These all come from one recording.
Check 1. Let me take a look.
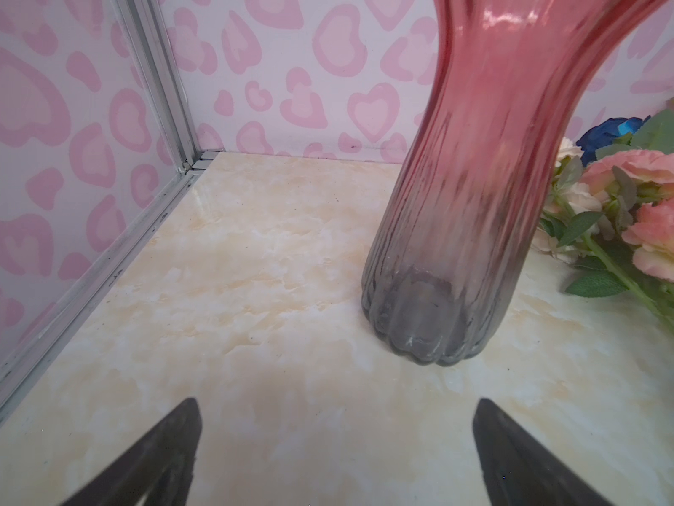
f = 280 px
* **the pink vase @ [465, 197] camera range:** 12.8 cm
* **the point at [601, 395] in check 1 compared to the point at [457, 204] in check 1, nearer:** the point at [457, 204] in check 1
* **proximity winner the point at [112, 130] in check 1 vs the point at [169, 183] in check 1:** the point at [112, 130] in check 1
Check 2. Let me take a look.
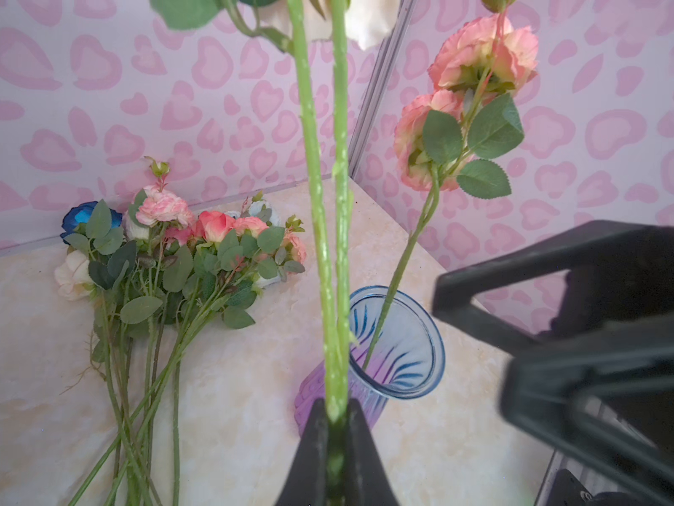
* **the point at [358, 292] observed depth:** 27.1 cm
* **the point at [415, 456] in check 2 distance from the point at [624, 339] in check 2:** 42.2 cm
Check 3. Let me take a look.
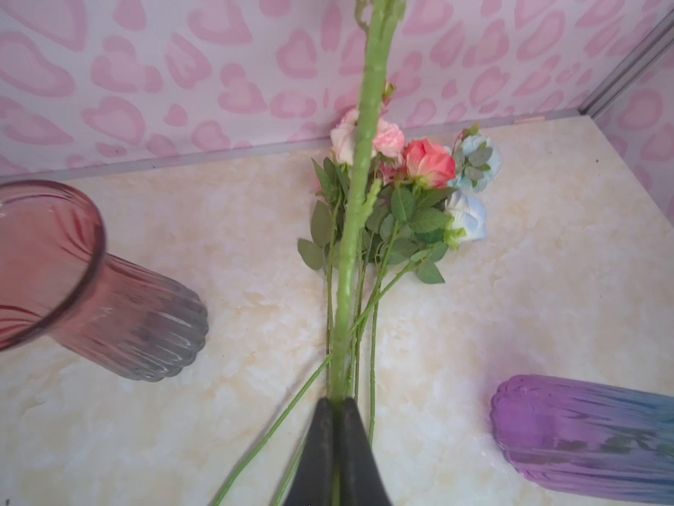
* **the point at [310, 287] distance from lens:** 38.9 cm
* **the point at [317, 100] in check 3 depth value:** 45.2 cm
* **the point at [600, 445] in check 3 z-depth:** 23.0 cm
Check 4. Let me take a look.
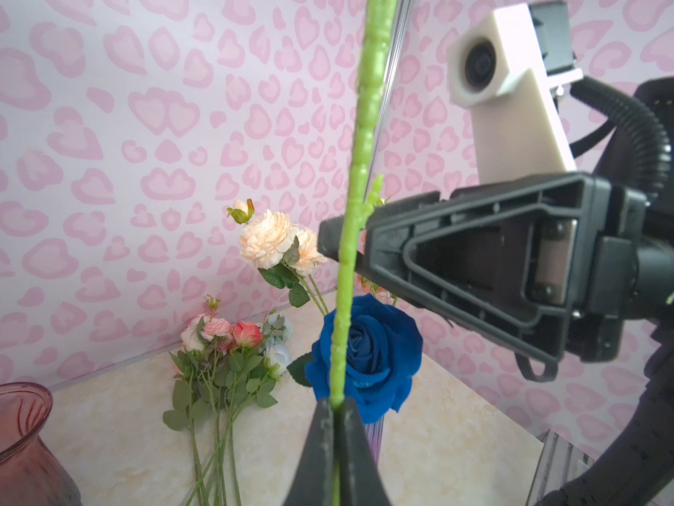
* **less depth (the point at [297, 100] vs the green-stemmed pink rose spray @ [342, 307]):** the green-stemmed pink rose spray @ [342, 307]
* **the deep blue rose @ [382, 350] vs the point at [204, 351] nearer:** the deep blue rose @ [382, 350]
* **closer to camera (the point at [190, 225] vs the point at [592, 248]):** the point at [592, 248]
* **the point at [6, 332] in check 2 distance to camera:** 35.6 cm
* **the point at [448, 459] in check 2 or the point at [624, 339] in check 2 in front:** the point at [624, 339] in check 2
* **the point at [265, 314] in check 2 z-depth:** 47.3 cm
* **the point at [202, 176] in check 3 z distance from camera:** 44.1 cm
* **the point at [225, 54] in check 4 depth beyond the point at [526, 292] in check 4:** 45.8 cm
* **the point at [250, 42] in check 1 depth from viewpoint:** 36.7 cm
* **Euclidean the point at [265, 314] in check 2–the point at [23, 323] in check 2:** 31.1 cm
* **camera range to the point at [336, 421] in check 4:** 8.8 cm
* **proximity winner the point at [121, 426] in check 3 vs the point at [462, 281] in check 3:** the point at [121, 426] in check 3
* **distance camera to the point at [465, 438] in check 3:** 33.8 cm
